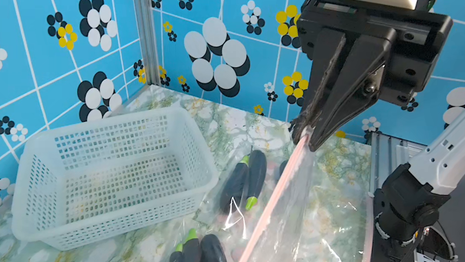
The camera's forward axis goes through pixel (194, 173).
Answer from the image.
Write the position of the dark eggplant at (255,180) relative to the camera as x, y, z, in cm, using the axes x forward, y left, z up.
63.4, -10.6, -4.0
